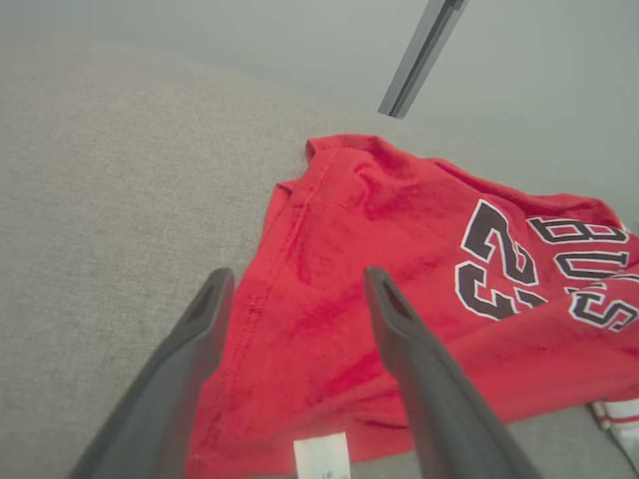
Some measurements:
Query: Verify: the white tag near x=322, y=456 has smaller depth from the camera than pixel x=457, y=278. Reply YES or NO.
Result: YES
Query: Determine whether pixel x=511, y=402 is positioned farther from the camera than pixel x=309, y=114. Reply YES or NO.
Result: NO
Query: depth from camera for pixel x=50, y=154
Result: 0.211 m
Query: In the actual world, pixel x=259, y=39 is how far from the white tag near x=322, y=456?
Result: 0.705 m
